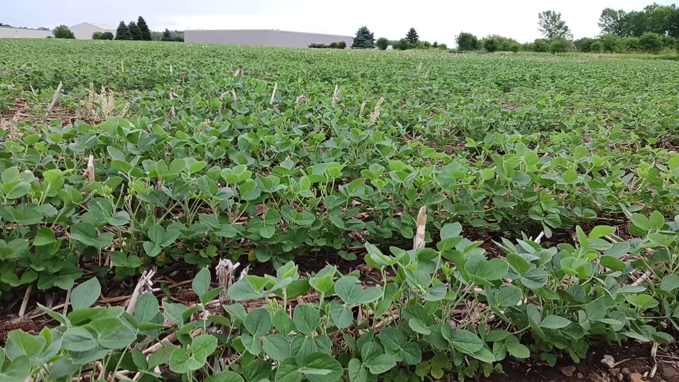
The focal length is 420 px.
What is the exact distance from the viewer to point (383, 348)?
1.02m

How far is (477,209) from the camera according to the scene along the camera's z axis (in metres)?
1.81

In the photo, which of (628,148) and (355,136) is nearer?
(355,136)

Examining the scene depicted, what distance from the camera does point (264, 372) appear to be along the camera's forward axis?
0.88m

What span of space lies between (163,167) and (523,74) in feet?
26.7

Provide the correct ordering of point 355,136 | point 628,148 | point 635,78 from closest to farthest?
point 355,136 → point 628,148 → point 635,78

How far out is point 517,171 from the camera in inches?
78.7

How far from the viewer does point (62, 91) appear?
14.5 ft

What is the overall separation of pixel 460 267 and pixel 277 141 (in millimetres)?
1491

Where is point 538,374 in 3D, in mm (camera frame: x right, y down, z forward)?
(541, 499, 1152)

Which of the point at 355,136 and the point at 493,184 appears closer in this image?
the point at 493,184

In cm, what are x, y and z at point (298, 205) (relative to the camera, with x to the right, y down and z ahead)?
(-19, 7, 195)

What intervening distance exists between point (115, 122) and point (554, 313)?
197 cm

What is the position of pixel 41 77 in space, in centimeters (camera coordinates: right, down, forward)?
(-334, -127, 474)

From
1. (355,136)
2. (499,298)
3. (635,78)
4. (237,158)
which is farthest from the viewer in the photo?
(635,78)

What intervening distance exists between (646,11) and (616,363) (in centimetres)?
8167

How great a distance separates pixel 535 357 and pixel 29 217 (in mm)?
1553

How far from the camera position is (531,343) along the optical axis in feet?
3.98

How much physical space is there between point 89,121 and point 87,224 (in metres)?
2.45

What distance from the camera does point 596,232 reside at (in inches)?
47.3

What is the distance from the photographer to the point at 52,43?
1448 centimetres

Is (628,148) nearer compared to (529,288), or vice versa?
(529,288)

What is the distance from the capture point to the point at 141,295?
3.24 feet
